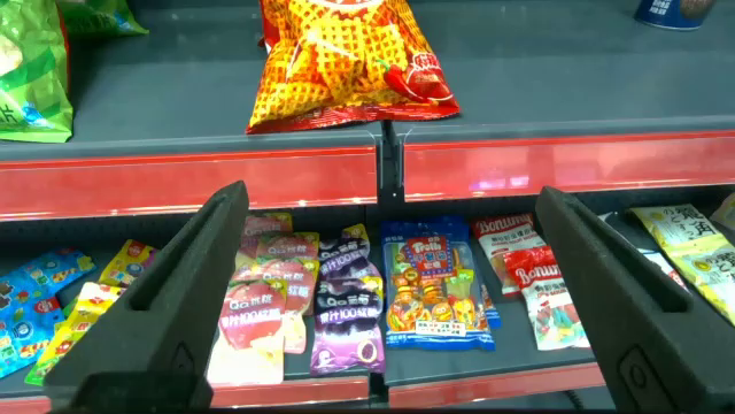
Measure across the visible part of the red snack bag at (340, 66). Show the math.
Physical size ≈ 11.8 cm
Opposite edges: (265, 66), (440, 66)
Size in pixels = 440 - 265 = 175 px
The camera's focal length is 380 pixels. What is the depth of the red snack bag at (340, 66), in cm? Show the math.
Depth = focal length * physical size / size in pixels = 380 * 11.8 / 175 = 25.6 cm
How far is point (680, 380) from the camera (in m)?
0.069
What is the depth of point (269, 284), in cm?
60.6
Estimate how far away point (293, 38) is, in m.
0.232
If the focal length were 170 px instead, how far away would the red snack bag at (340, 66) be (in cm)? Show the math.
Depth = focal length * physical size / size in pixels = 170 * 11.8 / 175 = 11.5 cm
